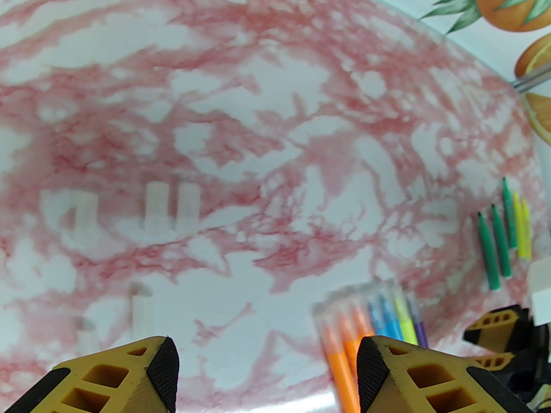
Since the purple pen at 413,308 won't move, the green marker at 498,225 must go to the left in the image to meet it.
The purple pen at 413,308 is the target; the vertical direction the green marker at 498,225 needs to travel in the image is down.
